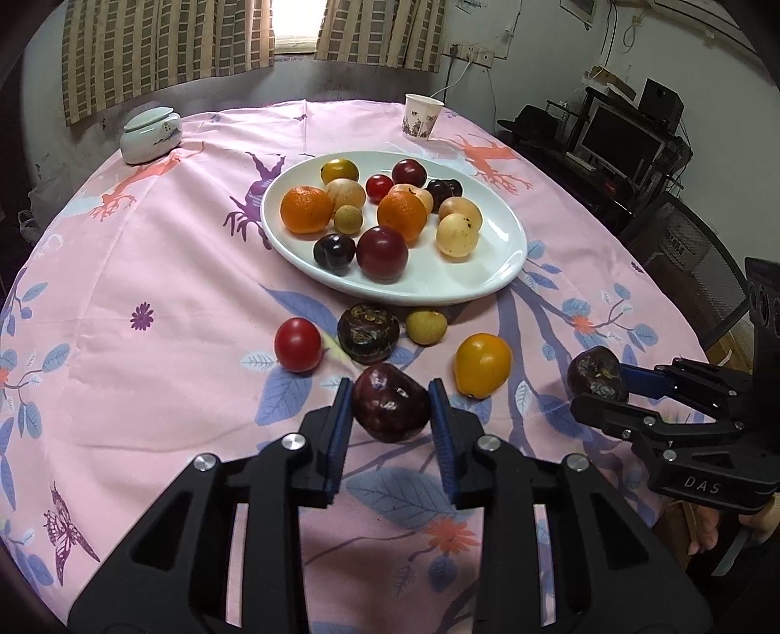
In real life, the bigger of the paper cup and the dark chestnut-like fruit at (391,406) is the paper cup.
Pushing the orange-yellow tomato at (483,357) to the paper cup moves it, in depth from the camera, farther
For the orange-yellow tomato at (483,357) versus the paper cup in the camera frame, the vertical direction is down.
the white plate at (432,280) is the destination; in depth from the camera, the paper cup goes closer
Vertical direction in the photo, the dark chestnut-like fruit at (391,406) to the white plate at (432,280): up.
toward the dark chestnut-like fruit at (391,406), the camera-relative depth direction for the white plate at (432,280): closer
